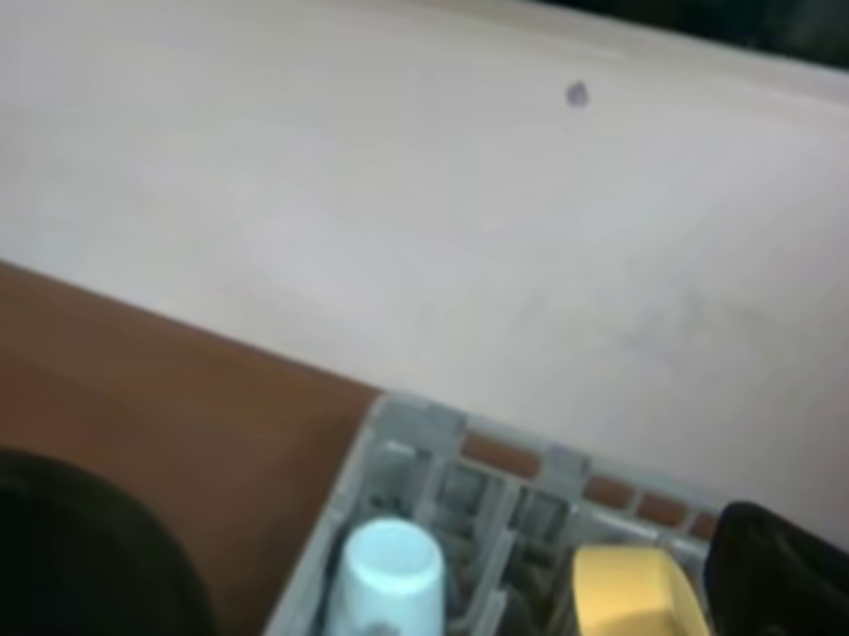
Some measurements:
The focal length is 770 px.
Looking down the gripper's axis, the fingertips are behind the light blue cup located at (386, 592) by 9.1 inches.
To point right at the light blue cup located at (386, 592), I need to shift 1.3 inches right and 10.6 inches down.
